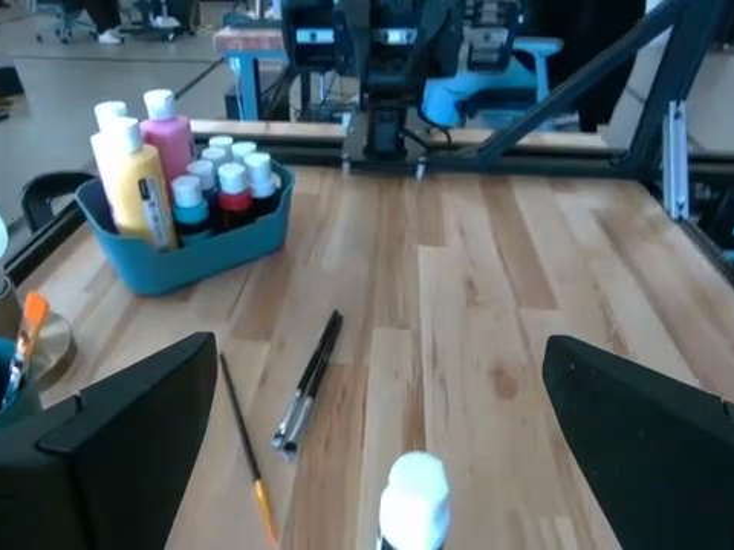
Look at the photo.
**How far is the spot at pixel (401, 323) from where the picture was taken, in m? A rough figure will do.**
0.46

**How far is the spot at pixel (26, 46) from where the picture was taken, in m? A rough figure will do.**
4.53

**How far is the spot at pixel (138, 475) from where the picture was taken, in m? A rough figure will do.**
0.07

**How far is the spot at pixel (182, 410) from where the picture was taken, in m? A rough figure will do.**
0.09

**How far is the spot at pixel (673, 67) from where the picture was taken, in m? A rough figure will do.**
0.64

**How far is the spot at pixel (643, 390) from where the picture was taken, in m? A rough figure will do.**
0.08

